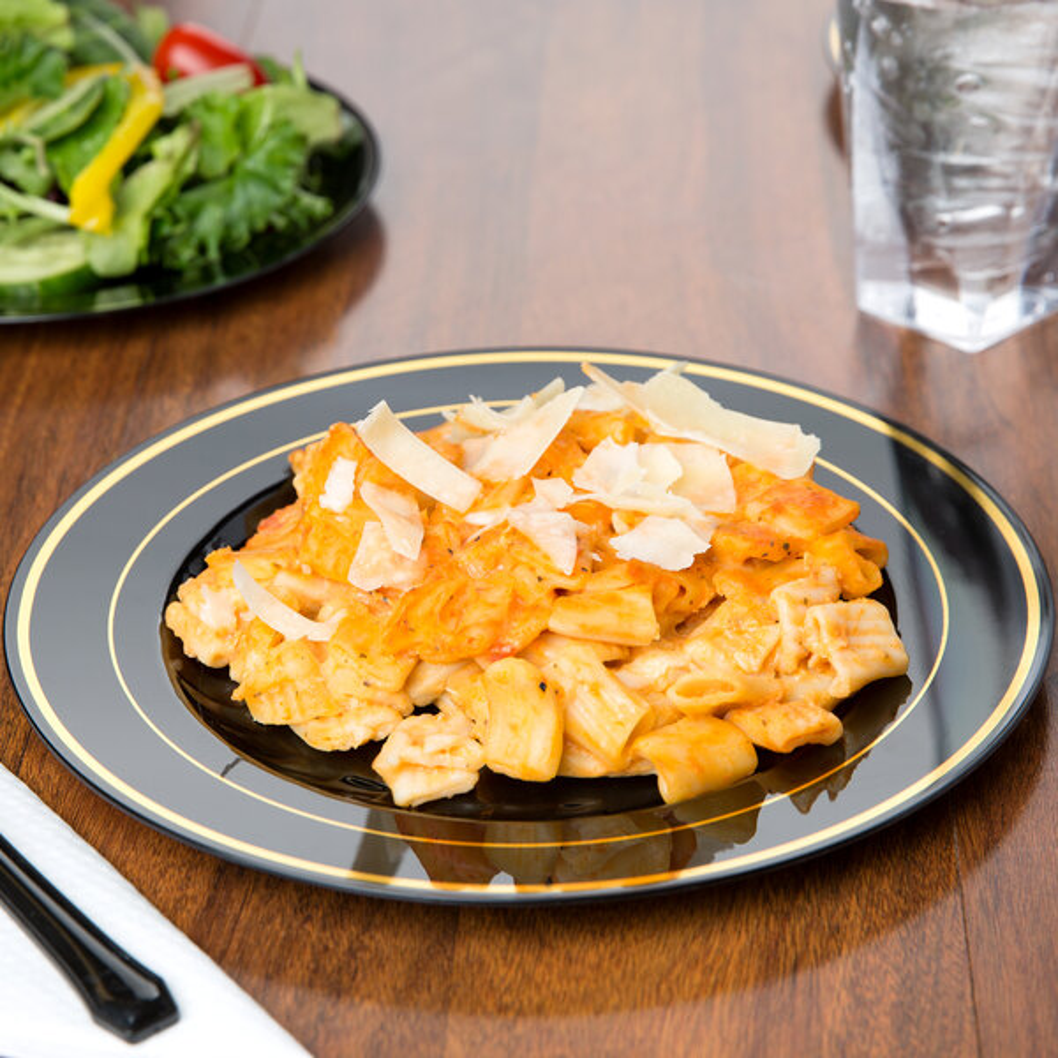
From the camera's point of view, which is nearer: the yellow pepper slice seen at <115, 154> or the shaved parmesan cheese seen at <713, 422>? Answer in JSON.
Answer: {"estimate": "shaved parmesan cheese"}
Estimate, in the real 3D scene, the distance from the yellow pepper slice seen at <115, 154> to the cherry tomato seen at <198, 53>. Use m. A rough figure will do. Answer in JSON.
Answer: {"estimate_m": 0.09}
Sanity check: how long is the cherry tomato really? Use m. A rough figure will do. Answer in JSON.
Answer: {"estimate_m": 0.04}
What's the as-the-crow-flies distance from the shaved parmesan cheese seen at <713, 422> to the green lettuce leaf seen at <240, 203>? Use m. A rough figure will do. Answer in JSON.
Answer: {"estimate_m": 0.20}
